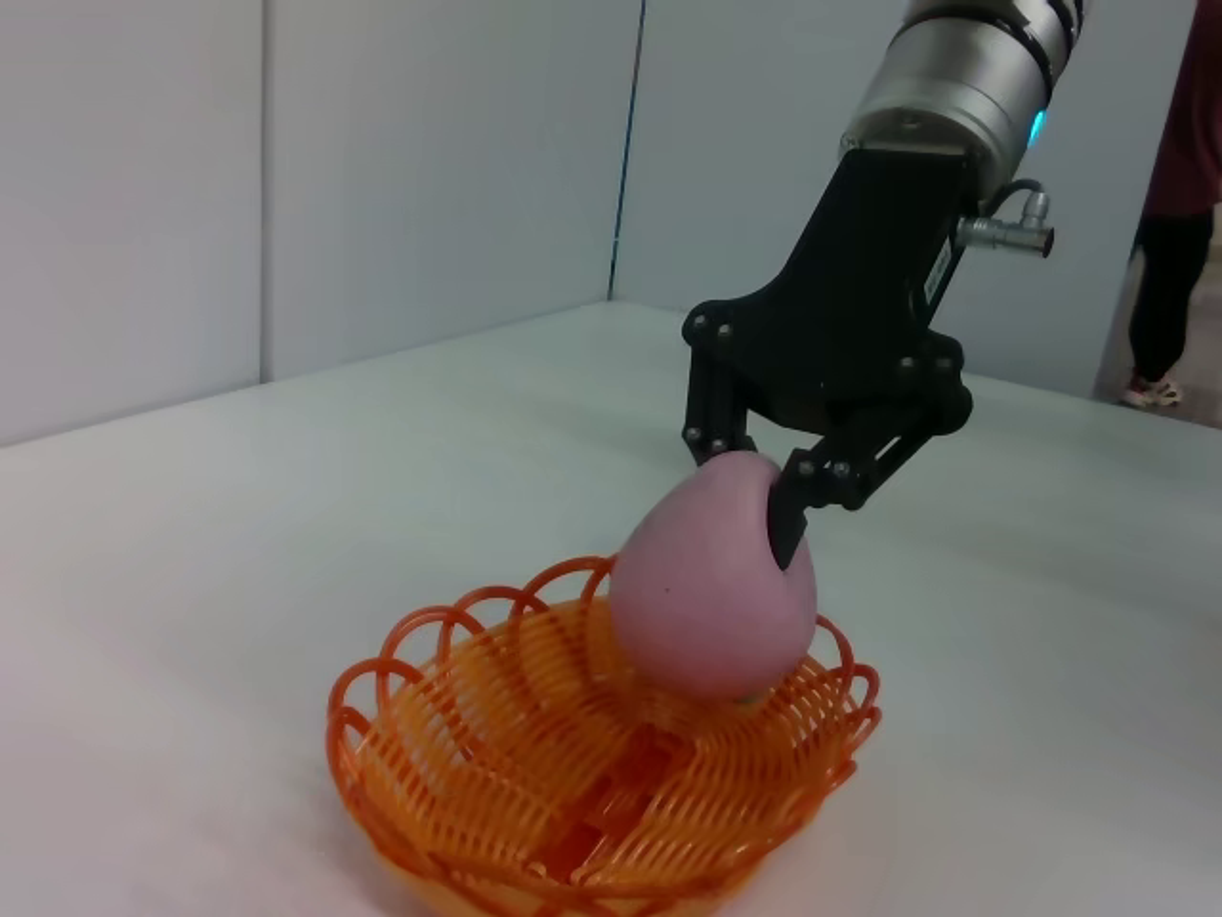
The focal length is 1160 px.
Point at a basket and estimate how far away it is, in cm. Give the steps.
Position in the image: (520, 774)
Edges: (327, 737), (865, 737)
Span in the image = 865 − 327 = 538 px
True span ≈ 13.4 cm
Depth = focal length × true span ÷ span in the image = 1160 × 13.4 ÷ 538 = 28.9 cm
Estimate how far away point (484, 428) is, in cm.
58.5
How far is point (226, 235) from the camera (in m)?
0.562
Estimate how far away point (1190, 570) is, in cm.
51.0
